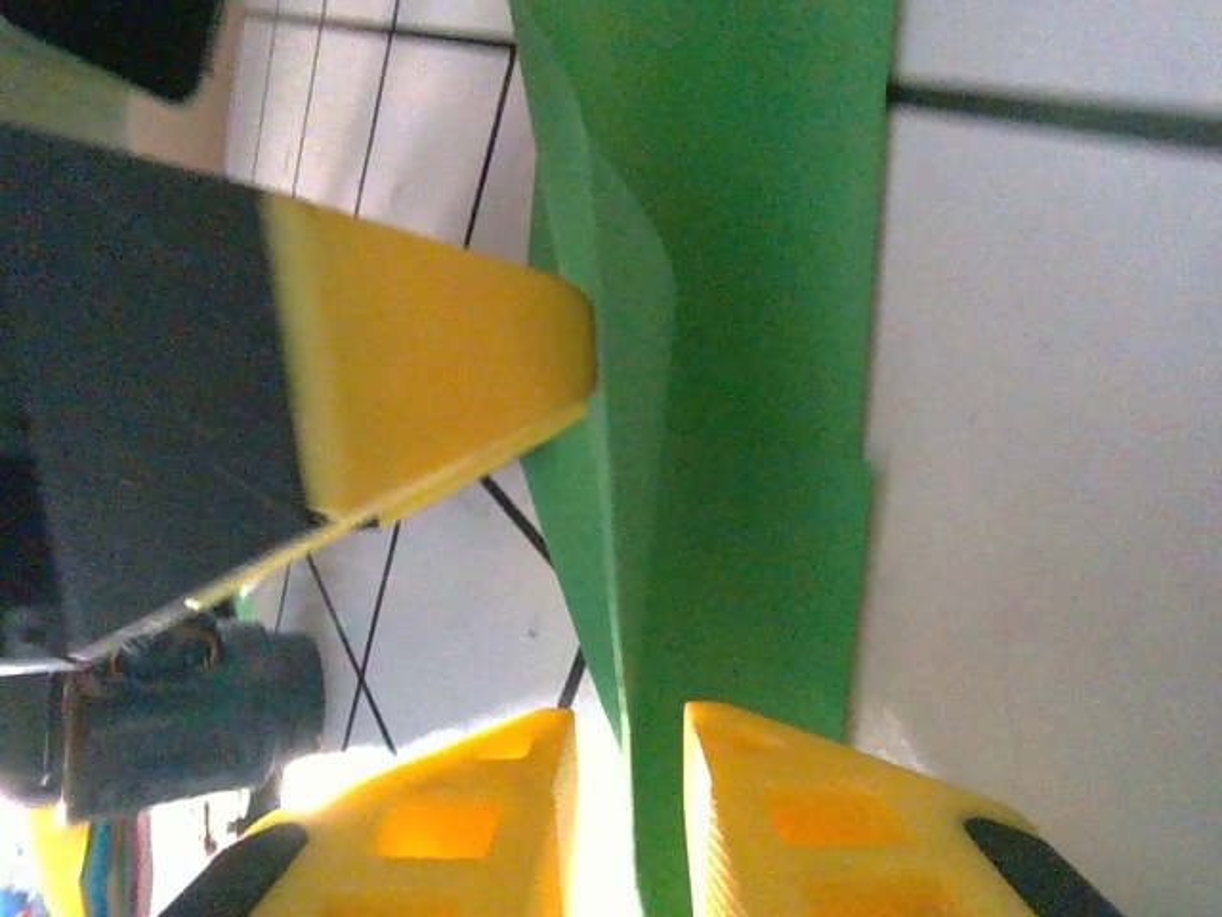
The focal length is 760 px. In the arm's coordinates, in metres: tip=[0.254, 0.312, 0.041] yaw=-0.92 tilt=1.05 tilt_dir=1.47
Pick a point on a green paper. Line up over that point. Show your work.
Green paper: pixel (711, 134)
Going straight down, the gripper lands at: (784, 719)
Gap right in the image ≈ -0.004 m
Gap up in the image ≈ 0.094 m
Image right, in the arm's axes = (cos(yaw), sin(yaw)) = (cos(-0.92), sin(-0.92)) = (0.606, -0.796)
Image up, in the arm's axes = (-sin(yaw), cos(yaw)) = (0.796, 0.606)
Move = gap right * image right + gap up * image up = -0.004 * (0.606, -0.796) + 0.094 * (0.796, 0.606) = (0.072, 0.060) m
Goal = tip + move = (0.254, 0.312) + (0.072, 0.060) = (0.326, 0.372) m
Distance to move = sqrt(0.072^2 + 0.060^2) = 0.094 m
Lined up to begin with (within 0.02 m)? 0.094 >= 0.02, so no
